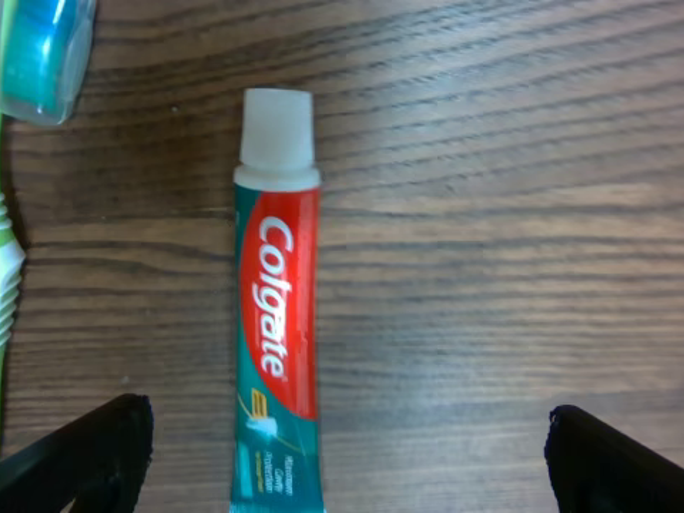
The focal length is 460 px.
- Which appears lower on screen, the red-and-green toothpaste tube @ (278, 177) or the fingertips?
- The fingertips.
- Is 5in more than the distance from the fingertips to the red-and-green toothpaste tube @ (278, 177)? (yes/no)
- Yes.
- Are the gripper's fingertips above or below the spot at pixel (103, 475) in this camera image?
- Above.
